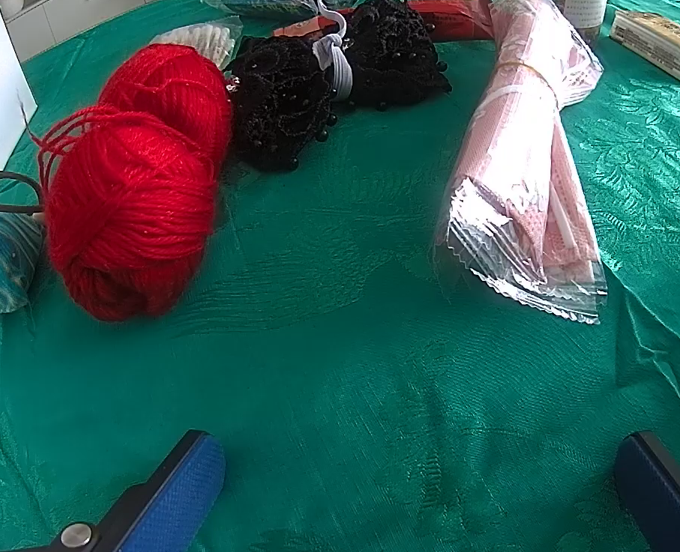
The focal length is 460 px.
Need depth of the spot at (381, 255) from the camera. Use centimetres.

15.1

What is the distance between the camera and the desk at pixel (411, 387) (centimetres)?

12.1

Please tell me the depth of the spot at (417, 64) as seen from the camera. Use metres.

0.205

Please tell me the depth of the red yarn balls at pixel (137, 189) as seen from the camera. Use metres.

0.125

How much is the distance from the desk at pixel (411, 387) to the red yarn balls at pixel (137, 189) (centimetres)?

9.7

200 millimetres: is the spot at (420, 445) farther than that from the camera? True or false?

false

